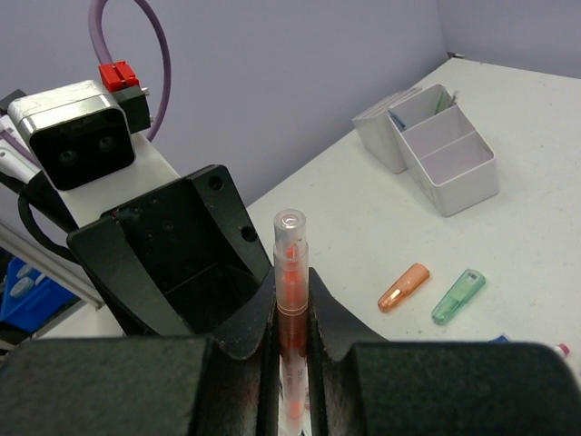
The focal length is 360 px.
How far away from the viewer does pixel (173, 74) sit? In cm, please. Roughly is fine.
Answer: 67 centimeters
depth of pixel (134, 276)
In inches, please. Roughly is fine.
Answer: 6 inches
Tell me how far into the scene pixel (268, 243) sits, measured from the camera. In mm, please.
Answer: 703 millimeters
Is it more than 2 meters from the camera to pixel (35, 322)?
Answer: Nope
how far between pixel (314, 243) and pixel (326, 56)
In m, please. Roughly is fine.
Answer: 0.43 meters
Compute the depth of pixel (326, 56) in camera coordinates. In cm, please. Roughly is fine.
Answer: 78 centimeters
